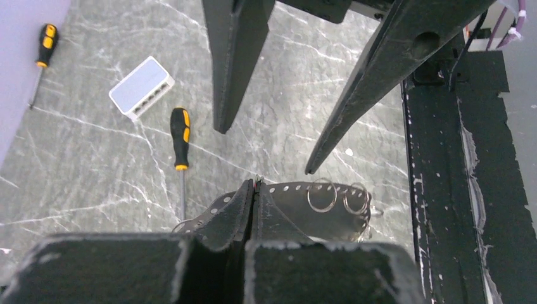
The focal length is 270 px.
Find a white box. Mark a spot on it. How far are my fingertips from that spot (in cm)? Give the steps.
Where the fingertips would meet: pixel (256, 185), depth ≈ 14.9 cm
White box: pixel (142, 88), depth ≈ 46.8 cm
Forward = object depth − fingertip depth = 46.8 − 14.9 = 31.9 cm
Right of the fingertips ≈ -20.9 cm
Down from the fingertips ≈ -13.0 cm
Distance = √(forward² + right² + down²) = √(31.9² + (-20.9)² + (-13.0)²) = 40.3 cm
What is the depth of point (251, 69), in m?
0.141
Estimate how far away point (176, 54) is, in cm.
50.8
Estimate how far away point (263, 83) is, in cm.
44.3
